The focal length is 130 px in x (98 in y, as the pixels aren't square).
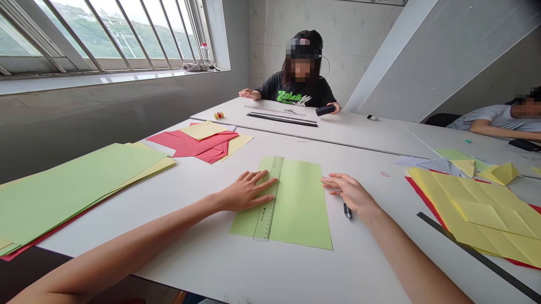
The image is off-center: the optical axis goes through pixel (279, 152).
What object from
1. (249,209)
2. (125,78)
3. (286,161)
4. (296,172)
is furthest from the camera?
(125,78)

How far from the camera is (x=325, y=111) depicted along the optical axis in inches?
29.63

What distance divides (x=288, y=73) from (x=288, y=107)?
0.838ft

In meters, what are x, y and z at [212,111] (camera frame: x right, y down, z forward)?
(-0.364, -0.296, 0.730)

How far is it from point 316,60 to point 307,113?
0.374 m

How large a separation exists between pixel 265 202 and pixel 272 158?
7.90 inches

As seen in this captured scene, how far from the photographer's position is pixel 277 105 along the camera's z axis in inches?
38.61

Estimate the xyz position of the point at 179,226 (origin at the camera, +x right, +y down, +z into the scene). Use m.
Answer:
(-0.175, 0.175, 0.235)

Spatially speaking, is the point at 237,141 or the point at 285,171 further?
the point at 237,141

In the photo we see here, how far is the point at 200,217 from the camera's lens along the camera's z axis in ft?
0.821

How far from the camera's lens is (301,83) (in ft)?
2.872

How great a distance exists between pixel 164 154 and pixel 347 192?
548 millimetres

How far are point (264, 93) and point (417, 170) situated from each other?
108.6 cm

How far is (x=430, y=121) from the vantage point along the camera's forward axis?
1320 mm

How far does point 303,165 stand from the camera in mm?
458

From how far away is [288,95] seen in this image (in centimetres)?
98.8

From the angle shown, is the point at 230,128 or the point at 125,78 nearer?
the point at 230,128

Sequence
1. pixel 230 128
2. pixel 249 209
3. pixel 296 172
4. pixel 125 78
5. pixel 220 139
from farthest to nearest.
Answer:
pixel 125 78 > pixel 230 128 > pixel 220 139 > pixel 296 172 > pixel 249 209

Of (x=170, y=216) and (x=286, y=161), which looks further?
(x=286, y=161)

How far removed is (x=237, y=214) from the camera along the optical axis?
0.304 m

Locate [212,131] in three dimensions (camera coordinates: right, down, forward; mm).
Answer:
(-287, -113, 572)

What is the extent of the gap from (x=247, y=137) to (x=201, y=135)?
182mm

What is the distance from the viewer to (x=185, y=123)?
24.39 inches
